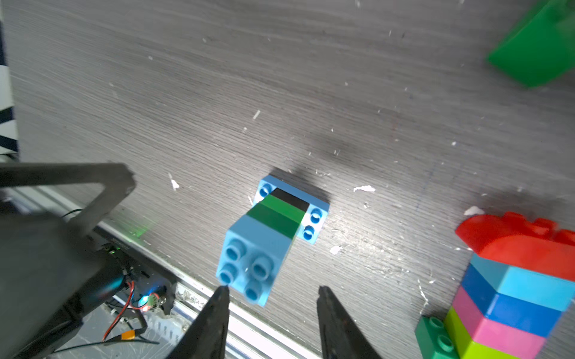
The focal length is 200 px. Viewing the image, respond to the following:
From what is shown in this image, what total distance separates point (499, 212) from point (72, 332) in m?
0.409

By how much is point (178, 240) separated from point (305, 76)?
0.749ft

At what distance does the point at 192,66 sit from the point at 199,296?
254 mm

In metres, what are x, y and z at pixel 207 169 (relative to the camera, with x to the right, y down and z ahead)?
(-0.074, -0.011, 0.215)

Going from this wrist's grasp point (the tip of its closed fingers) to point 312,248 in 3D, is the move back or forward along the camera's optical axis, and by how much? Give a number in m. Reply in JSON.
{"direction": "forward", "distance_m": 0.100}

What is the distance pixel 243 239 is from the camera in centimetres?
10.4

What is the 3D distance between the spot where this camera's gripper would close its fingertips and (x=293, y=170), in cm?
10.8

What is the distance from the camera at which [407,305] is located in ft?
0.580

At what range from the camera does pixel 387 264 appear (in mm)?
175

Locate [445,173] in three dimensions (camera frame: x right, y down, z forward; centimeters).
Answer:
(12.3, -0.5, 14.6)

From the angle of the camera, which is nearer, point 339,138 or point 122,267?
point 339,138

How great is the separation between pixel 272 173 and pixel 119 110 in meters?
0.201

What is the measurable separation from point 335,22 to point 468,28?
0.270ft

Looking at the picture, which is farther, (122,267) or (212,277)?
(122,267)

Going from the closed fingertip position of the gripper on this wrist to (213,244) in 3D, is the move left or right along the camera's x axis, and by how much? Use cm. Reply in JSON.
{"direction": "left", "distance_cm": 7.6}

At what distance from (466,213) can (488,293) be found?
4.9 cm

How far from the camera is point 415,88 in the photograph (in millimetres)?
141

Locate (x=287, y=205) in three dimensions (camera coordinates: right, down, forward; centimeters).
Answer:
(0.7, 1.7, 14.6)

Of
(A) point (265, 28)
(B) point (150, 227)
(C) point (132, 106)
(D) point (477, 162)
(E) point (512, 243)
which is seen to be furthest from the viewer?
(B) point (150, 227)

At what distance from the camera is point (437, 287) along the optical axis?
0.542 ft

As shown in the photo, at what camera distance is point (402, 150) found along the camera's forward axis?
15.2 cm

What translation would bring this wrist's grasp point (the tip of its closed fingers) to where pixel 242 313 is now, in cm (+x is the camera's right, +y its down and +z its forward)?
(-4.3, 9.9, 14.9)

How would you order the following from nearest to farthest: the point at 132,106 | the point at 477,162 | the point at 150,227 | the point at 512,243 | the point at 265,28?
the point at 512,243, the point at 477,162, the point at 265,28, the point at 132,106, the point at 150,227

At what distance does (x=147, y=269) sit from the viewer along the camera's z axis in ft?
0.888

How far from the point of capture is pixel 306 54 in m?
0.160

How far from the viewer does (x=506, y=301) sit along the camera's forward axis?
124 millimetres
